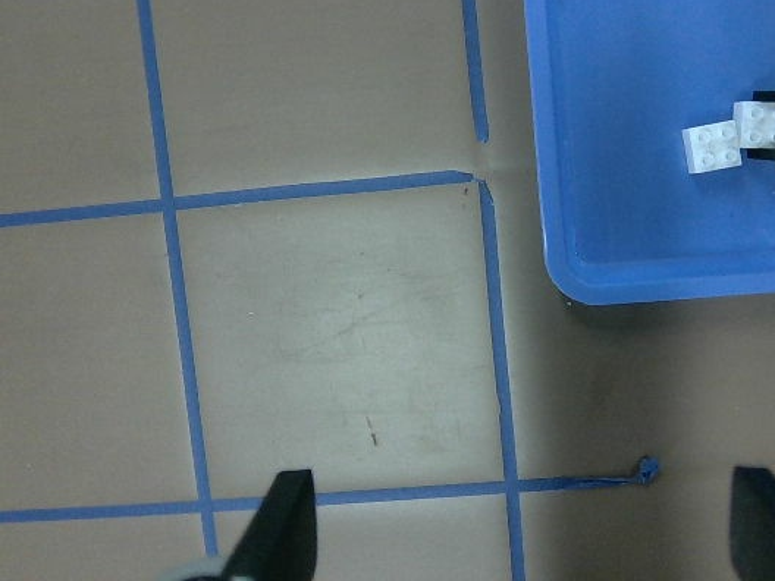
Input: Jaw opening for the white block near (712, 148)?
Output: 35 mm
